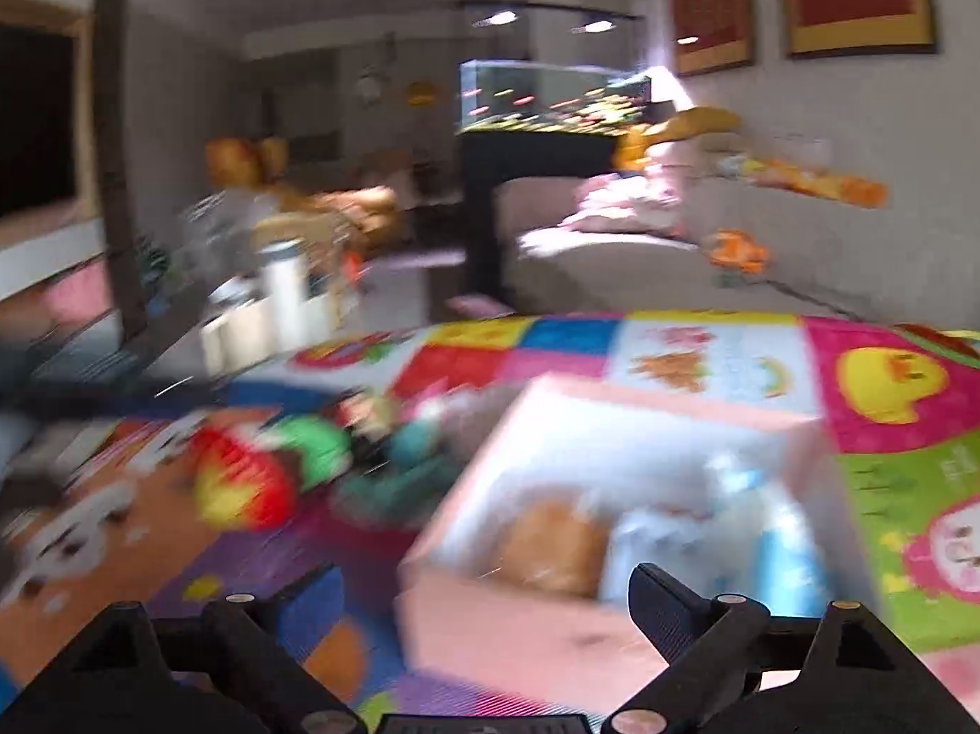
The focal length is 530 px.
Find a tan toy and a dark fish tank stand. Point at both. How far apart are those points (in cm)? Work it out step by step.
Tan toy: pixel (551, 544), depth ≈ 24.4 cm
Dark fish tank stand: pixel (482, 194), depth ≈ 218.0 cm
Offset across the image ≈ 117.7 cm
Depth offset = 218.0 − 24.4 = 193.6 cm
Distance = √(offset across the image² + depth offset²) = √(117.7² + 193.6²) = 226.6 cm
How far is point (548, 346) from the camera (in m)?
0.499
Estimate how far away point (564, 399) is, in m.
0.328
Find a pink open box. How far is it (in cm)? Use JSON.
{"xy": [547, 632], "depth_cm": 17.5}
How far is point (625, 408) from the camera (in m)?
0.320
